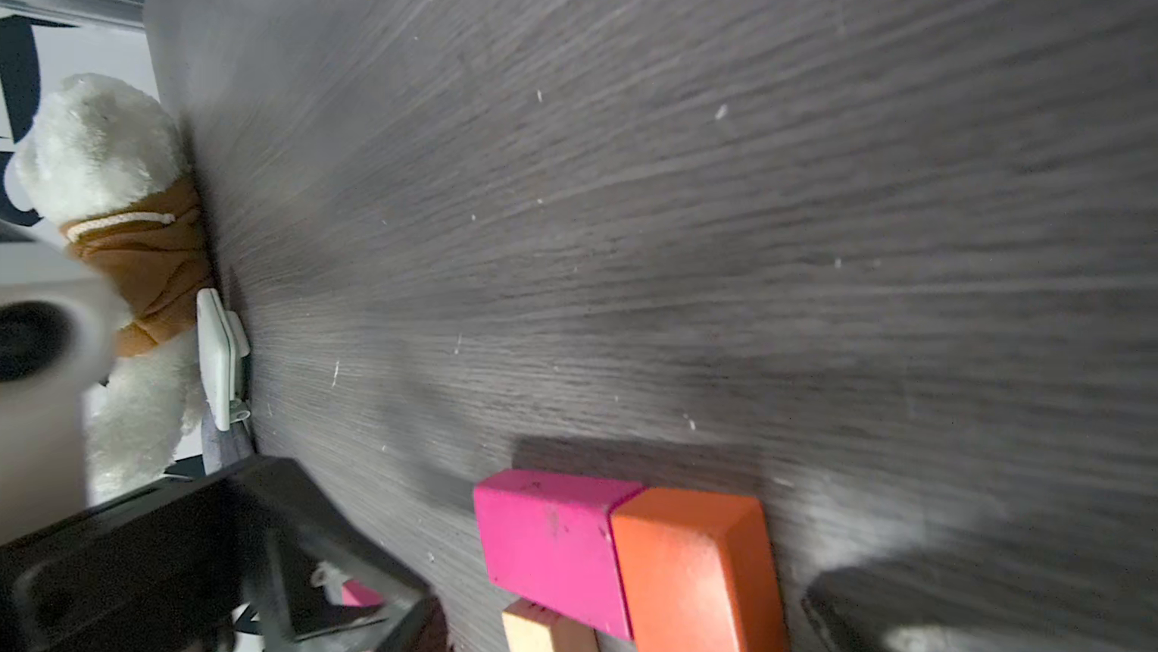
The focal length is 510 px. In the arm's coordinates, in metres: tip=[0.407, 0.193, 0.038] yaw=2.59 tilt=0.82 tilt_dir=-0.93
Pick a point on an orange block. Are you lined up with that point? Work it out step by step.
Orange block: at (708, 627)
Where the gripper would land if lowered straight down: (659, 599)
Gap right in the picture ≈ 0.011 m
Gap up in the picture ≈ 0.001 m
Picture right, in the arm's axes = (cos(yaw), sin(yaw)) = (cos(2.59), sin(2.59)) = (-0.852, 0.524)
Picture up, in the arm's axes = (-sin(yaw), cos(yaw)) = (-0.524, -0.852)
Move = gap right · picture right + gap up · picture up = 0.011 · (-0.852, 0.524) + 0.001 · (-0.524, -0.852) = (-0.010, 0.005) m
Target = tip + move = (0.407, 0.193) + (-0.010, 0.005) = (0.397, 0.198) m
Distance to move = √((-0.010)² + 0.005²) = 0.011 m
Lined up (within 0.02 m)? 0.011 < 0.02, so yes
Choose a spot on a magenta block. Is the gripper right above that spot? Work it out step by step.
Magenta block: at (551, 540)
Where the gripper would land if lowered straight down: (659, 599)
Gap right in the picture ≈ -0.035 m
Gap up in the picture ≈ -0.003 m
Picture right, in the arm's axes = (cos(yaw), sin(yaw)) = (cos(2.59), sin(2.59)) = (-0.852, 0.524)
Picture up, in the arm's axes = (-sin(yaw), cos(yaw)) = (-0.524, -0.852)
Move = gap right · picture right + gap up · picture up = -0.035 · (-0.852, 0.524) + (-0.003) · (-0.524, -0.852) = (0.031, -0.016) m
Target = tip + move = (0.407, 0.193) + (0.031, -0.016) = (0.438, 0.177) m
Distance to move = √(0.031² + (-0.016)²) = 0.035 m
Lined up (within 0.02 m)? 0.035 ≥ 0.02, so no
